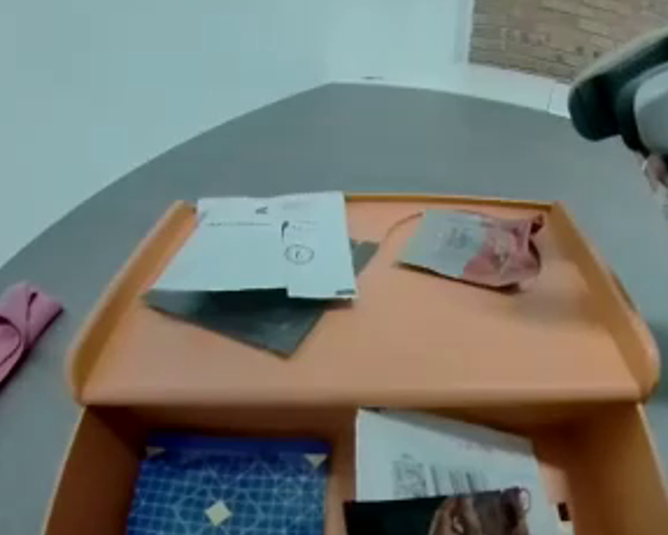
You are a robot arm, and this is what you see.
From the viewpoint of this photo, the surface at (310,380) is 12.3cm away.
From the lens, the surface at (226,380) is about 12.8cm away.
Of the tray near (382,347) and the surface at (522,70), the lower depth value goes to the tray near (382,347).
In this photo, of the surface at (117,433) and the surface at (289,403), the more distant one is the surface at (117,433).
From the look of it, the surface at (597,264) is 14.0cm from the camera.
The actual distance between the tray near (382,347) and the surface at (226,380) is close to 6.0cm.
The range from the camera to the surface at (559,338) is 12.2cm.
Straight-line distance, the surface at (310,380) to the surface at (559,338): 10.0cm.
